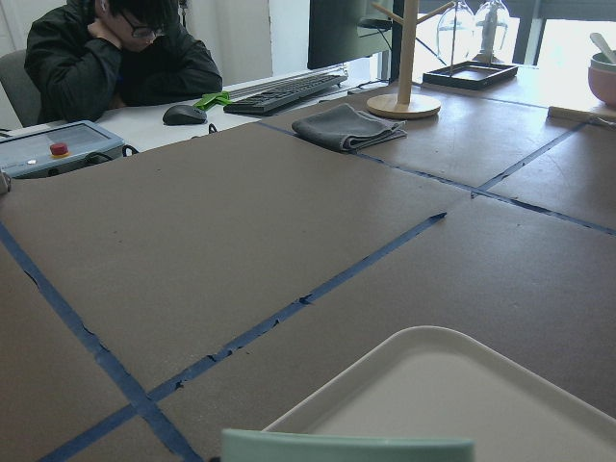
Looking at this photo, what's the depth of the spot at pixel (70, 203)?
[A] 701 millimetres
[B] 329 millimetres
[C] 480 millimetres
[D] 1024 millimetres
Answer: C
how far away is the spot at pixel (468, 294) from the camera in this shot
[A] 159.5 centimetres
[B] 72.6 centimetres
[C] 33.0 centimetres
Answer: C
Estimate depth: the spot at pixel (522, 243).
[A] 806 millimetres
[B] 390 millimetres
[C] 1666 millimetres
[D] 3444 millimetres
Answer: B
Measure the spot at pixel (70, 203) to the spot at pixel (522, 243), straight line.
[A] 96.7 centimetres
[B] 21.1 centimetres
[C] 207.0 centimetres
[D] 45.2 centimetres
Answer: D
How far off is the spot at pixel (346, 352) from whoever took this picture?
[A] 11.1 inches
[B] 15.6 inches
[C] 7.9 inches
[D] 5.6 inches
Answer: A
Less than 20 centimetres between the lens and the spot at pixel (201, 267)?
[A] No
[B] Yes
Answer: A
